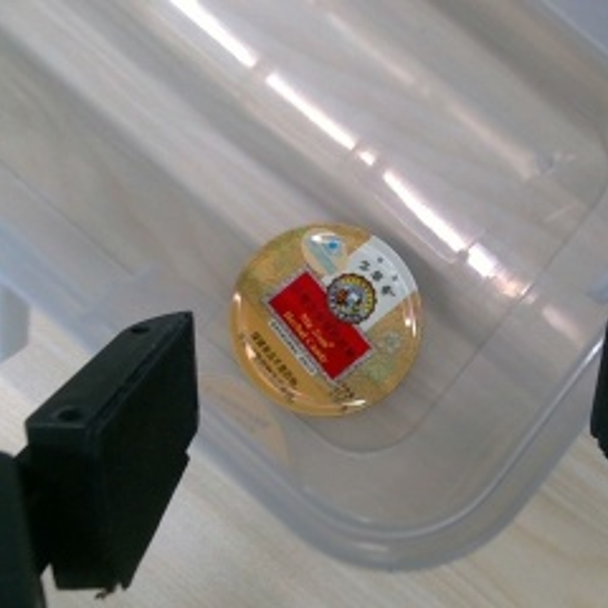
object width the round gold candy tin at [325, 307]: 2.6 inches.
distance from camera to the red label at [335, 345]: 7.7 inches.
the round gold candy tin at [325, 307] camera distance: 7.8 inches.
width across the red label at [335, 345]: 0.6 inches.
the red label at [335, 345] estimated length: 1.4 inches.
